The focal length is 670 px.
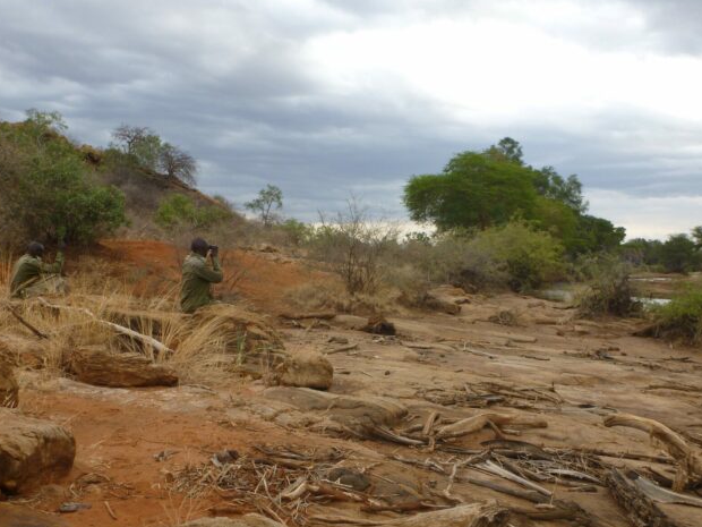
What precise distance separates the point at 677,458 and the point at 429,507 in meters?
2.38

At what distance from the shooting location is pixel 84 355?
570cm

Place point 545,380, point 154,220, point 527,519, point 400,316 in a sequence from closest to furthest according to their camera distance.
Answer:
point 527,519, point 545,380, point 400,316, point 154,220

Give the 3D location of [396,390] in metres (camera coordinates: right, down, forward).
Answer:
(0.48, 1.32, 6.94)

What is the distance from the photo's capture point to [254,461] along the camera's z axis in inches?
156

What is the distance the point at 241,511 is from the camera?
3331 mm

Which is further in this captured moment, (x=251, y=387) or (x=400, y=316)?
(x=400, y=316)

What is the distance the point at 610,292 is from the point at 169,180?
84.2 feet

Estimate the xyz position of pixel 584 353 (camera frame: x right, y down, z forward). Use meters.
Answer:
(4.20, 1.61, 12.08)

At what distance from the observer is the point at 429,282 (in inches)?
821

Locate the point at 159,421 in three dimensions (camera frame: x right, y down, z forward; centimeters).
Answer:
(-137, 112, 476)

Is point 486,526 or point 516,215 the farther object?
point 516,215

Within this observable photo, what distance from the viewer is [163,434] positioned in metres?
4.45

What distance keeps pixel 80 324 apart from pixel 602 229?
48717 mm

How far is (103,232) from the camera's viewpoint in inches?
666

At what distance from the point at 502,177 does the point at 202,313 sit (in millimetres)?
28522

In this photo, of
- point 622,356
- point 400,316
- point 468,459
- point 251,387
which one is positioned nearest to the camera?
point 468,459

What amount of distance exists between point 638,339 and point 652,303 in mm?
2518

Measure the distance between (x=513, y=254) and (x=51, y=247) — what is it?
16.5 metres

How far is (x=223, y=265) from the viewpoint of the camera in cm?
1791

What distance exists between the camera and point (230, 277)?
17.0 metres

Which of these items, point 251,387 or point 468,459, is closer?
point 468,459

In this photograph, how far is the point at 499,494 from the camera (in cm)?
403
